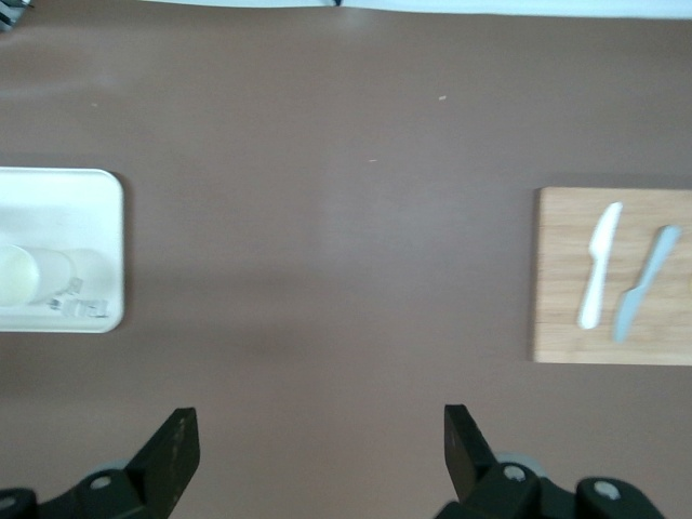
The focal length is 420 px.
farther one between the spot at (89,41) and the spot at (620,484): the spot at (89,41)
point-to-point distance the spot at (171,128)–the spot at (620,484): 60.3 cm
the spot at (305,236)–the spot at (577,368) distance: 42.0 cm
